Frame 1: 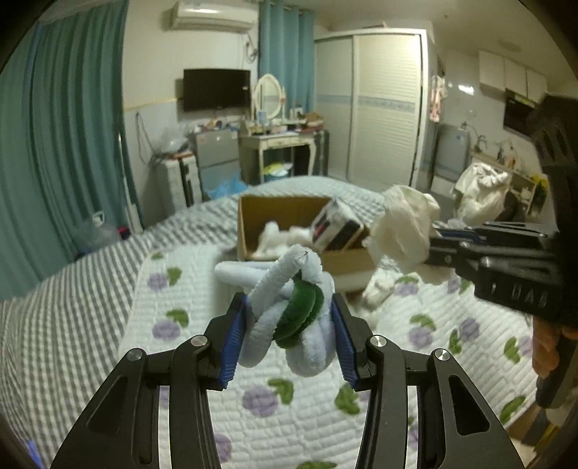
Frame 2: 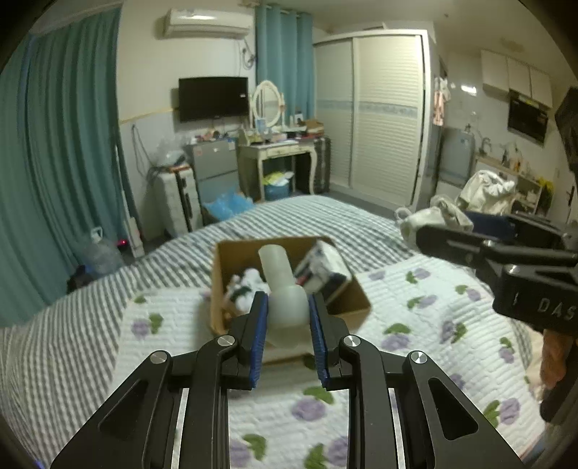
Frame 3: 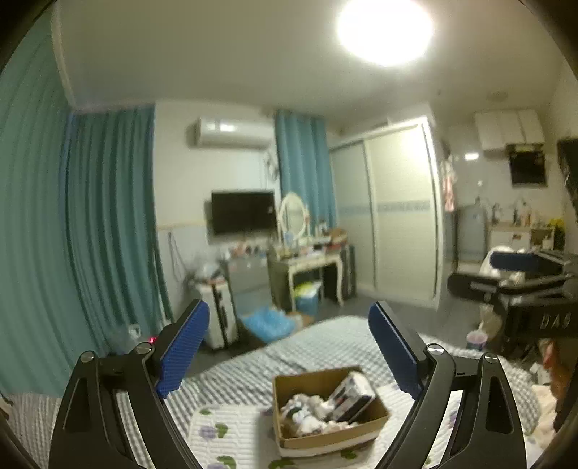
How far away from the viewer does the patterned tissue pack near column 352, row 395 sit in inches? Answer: about 14.7 inches
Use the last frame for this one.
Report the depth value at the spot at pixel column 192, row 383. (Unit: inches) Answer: about 20.8 inches
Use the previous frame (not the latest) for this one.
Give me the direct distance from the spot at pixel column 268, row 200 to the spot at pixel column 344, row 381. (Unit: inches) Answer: about 86.1 inches
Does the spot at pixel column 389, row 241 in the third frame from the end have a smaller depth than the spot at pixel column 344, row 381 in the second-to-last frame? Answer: no
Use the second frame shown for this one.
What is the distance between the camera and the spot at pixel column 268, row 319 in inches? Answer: about 4.4 inches
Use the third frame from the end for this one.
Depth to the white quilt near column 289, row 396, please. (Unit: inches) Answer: about 9.0 inches
